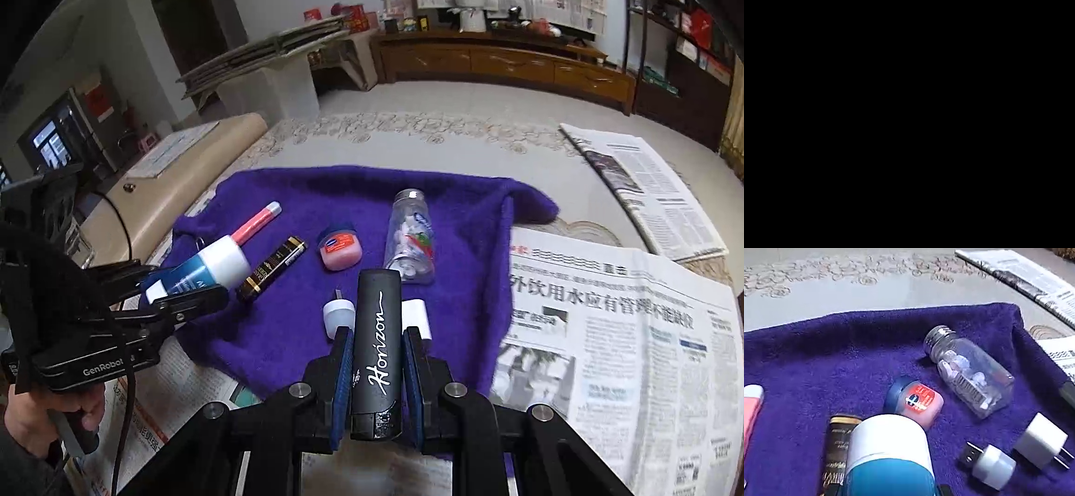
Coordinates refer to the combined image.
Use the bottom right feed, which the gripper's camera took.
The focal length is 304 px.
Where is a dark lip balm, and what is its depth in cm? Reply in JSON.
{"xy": [836, 453], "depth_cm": 18.0}
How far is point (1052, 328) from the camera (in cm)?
35.2
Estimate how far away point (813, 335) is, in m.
0.230
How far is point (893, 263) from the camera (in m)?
0.407
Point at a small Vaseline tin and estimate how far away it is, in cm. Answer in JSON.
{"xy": [915, 402], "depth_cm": 20.3}
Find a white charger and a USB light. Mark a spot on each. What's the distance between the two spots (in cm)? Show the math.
White charger: at (1041, 441), depth ≈ 18.9 cm
USB light: at (989, 466), depth ≈ 17.7 cm
Gap in the image plane ≈ 4.5 cm
Depth gap = 18.9 - 17.7 = 1.2 cm
Straight-line distance = √(gap in the image plane² + depth gap²) = √(4.5² + 1.2²) = 4.7 cm
